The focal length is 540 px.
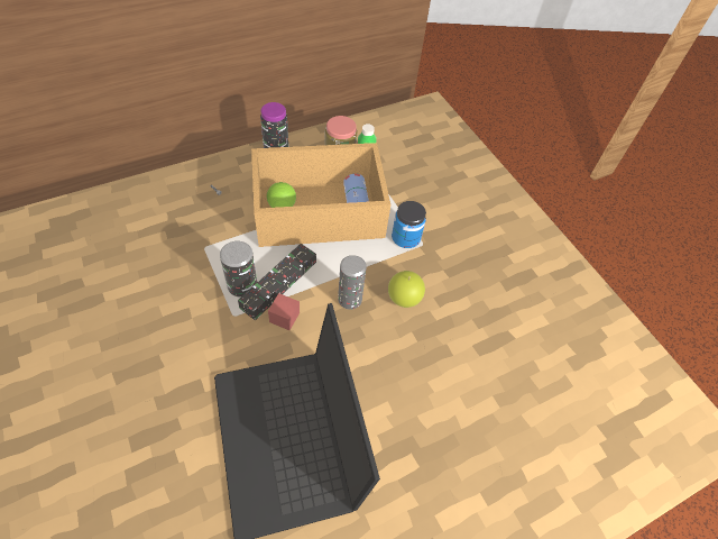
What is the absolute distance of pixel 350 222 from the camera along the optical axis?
4.077 ft

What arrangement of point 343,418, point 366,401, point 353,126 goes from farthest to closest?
point 353,126 → point 366,401 → point 343,418

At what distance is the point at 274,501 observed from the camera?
94.3 centimetres

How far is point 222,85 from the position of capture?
1447mm

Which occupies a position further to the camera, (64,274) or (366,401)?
(64,274)

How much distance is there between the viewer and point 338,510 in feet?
3.090

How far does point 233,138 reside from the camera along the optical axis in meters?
1.600

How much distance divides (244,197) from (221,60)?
36.0cm

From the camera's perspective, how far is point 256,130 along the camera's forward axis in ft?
5.302

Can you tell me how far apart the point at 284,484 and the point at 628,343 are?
78.5cm

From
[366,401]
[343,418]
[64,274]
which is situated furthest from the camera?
[64,274]

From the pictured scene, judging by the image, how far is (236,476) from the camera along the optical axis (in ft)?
3.159

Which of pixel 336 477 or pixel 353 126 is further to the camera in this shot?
pixel 353 126

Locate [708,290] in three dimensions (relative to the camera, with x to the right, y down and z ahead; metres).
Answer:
(1.578, 0.094, 2.460)

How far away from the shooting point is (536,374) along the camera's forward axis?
3.701ft

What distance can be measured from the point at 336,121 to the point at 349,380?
74.1cm

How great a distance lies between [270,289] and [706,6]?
2.059 metres

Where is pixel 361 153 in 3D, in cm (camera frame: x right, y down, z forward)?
(0.7, -28.3, 132.6)

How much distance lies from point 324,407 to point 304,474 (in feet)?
0.425

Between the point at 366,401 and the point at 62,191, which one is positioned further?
the point at 62,191

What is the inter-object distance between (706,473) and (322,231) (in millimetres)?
908

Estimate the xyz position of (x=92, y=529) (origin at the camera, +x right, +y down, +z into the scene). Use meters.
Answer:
(-0.446, 0.434, 0.911)

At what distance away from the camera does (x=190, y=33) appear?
1.296 metres
